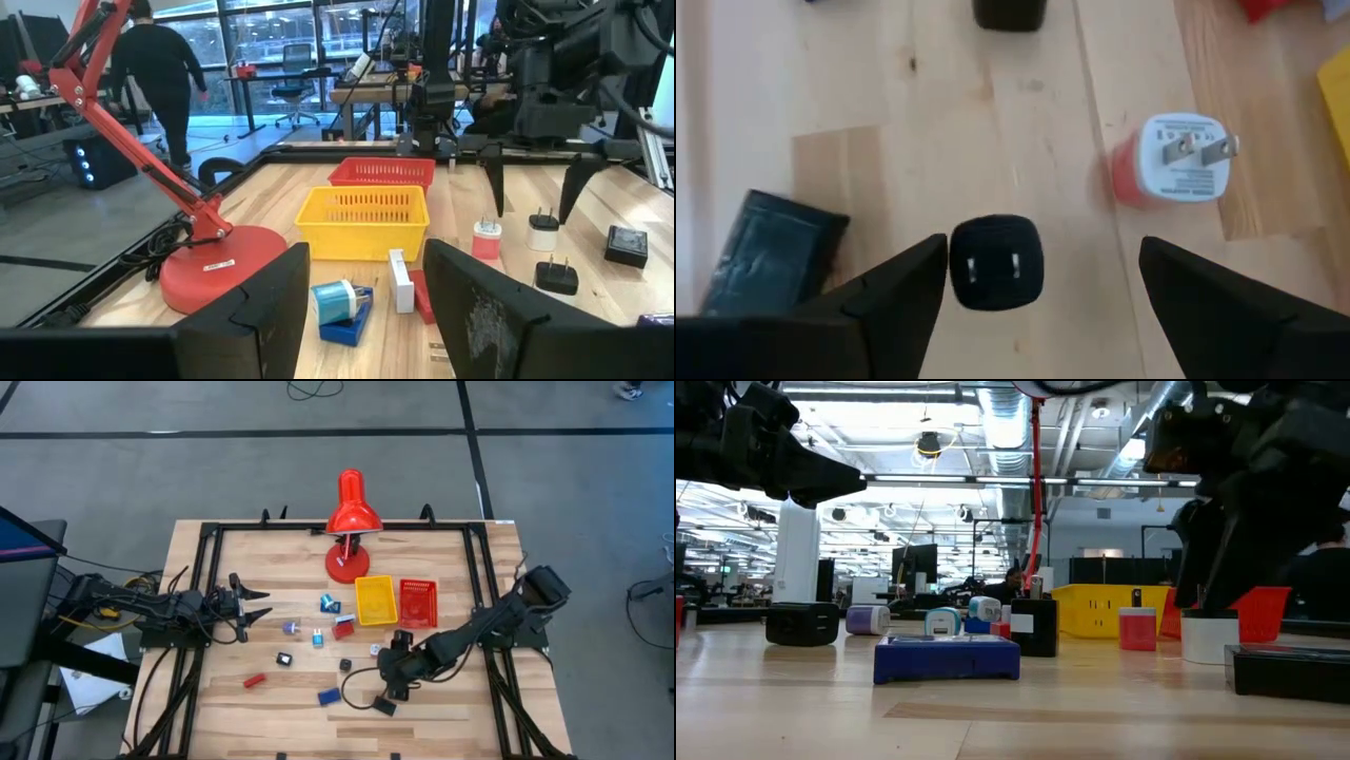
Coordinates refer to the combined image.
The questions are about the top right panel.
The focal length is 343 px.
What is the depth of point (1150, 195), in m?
0.112
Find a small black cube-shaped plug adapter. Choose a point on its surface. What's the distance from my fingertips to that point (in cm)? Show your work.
Where the fingertips would meet: pixel (1046, 250), depth ≈ 10.9 cm
Small black cube-shaped plug adapter: pixel (996, 262), depth ≈ 10.4 cm
Ahead = object depth - fingertip depth = 10.4 - 10.9 = -0.5 cm
Right of the fingertips ≈ -1.6 cm
Down from the fingertips ≈ 0.3 cm
Distance = sqrt(ahead^2 + right^2 + down^2) = sqrt((-0.5)^2 + (-1.6)^2 + 0.3^2) = 1.7 cm
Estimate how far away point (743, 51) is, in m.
0.151
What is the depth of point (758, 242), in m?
0.124
